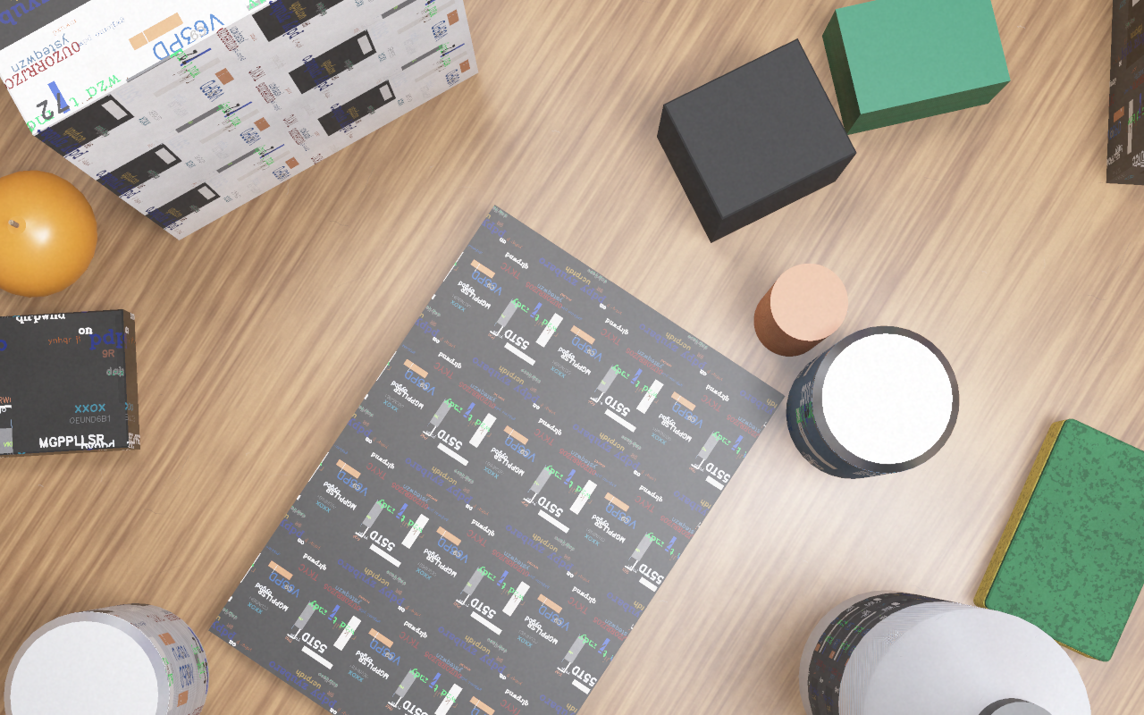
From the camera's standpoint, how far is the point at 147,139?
0.846 metres

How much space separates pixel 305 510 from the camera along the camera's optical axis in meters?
0.998

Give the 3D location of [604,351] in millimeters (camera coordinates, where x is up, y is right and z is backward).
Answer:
(3, 16, -1004)

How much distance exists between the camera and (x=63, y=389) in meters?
1.008

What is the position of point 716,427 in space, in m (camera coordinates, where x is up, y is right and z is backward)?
(-0.034, 0.070, -1.001)

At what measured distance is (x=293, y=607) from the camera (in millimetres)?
994

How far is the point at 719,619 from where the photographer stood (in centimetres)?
102.6

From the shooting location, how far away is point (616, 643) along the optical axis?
99.3cm

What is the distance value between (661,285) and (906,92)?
15.6 centimetres

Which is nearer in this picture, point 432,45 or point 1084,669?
point 432,45

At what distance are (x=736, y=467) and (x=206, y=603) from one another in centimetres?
27.4

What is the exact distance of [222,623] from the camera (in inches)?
39.13

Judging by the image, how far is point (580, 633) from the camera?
39.10 inches

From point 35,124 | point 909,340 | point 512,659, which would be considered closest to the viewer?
point 35,124

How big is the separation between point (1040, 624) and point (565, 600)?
0.230 metres

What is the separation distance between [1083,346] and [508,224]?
29.7 cm

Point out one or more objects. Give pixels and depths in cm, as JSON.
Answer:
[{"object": "block", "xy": [912, 60], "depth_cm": 99.4}, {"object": "can", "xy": [873, 404], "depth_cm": 91.3}]

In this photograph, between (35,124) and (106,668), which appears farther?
(106,668)
